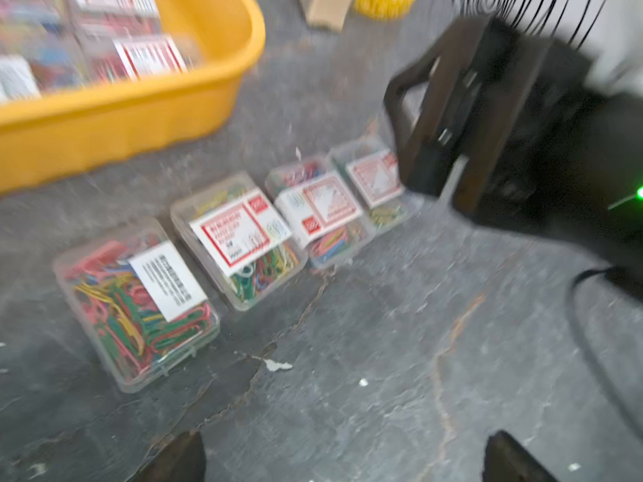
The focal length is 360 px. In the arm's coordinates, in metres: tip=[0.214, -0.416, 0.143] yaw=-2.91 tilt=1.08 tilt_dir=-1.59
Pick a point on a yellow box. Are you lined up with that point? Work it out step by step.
Yellow box: at (138, 115)
Where the gripper would land if lowered straight down: (249, 458)
Offset right in the picture ≈ -0.089 m
Offset up in the picture ≈ 0.142 m
Picture right, in the arm's axes = (cos(yaw), sin(yaw)) = (cos(-2.91), sin(-2.91)) = (-0.973, -0.230)
Picture up, in the arm's axes = (-sin(yaw), cos(yaw)) = (0.230, -0.973)
Move = offset right × picture right + offset up × picture up = -0.089 × (-0.973, -0.230) + 0.142 × (0.230, -0.973) = (0.119, -0.118) m
Goal = tip + move = (0.214, -0.416) + (0.119, -0.118) = (0.333, -0.534) m
Distance to move = √(0.119² + (-0.118)²) = 0.168 m
Lined up (within 0.02 m)? 0.168 ≥ 0.02, so no
